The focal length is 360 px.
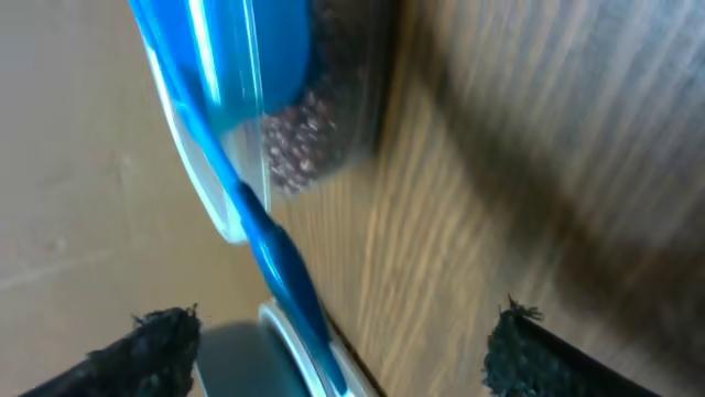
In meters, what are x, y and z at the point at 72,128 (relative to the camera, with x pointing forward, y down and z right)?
(0.416, -0.081, -0.327)

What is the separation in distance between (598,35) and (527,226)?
0.185ft

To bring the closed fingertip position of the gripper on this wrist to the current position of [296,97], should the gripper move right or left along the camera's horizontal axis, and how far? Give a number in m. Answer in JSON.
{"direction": "left", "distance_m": 0.018}

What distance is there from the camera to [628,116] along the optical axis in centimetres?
8.3

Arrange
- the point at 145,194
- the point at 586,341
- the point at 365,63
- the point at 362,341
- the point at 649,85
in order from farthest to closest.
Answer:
1. the point at 145,194
2. the point at 362,341
3. the point at 365,63
4. the point at 586,341
5. the point at 649,85

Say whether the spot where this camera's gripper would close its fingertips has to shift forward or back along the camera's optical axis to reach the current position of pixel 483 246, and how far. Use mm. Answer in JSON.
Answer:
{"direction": "forward", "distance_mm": 37}

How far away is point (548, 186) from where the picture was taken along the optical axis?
0.10 meters

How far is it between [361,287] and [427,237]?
82 mm

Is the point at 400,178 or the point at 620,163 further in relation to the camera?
the point at 400,178

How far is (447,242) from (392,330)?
0.09 metres

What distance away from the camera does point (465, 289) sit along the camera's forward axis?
0.15 meters

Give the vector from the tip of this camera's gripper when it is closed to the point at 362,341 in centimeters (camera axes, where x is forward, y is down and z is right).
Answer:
(15.1, 6.5, 0.9)

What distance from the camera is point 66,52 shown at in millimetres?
379

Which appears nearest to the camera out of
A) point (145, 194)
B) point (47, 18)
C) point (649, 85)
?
point (649, 85)

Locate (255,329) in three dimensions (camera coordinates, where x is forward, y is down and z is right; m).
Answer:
(0.311, 0.115, -0.083)

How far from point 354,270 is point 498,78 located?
0.15 meters

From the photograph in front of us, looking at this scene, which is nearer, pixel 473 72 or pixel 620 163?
pixel 620 163

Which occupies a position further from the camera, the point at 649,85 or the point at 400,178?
the point at 400,178

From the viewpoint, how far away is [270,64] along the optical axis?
102mm

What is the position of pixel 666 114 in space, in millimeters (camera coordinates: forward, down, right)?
(77, -18, 69)

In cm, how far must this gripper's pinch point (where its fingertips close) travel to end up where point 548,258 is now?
6.6

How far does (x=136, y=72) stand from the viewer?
422mm

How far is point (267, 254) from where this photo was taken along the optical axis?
7.6 cm

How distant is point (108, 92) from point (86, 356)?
0.45 m

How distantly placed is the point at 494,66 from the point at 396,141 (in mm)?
55

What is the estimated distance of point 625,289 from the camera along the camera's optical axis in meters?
0.10

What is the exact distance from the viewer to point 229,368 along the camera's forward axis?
0.26 meters
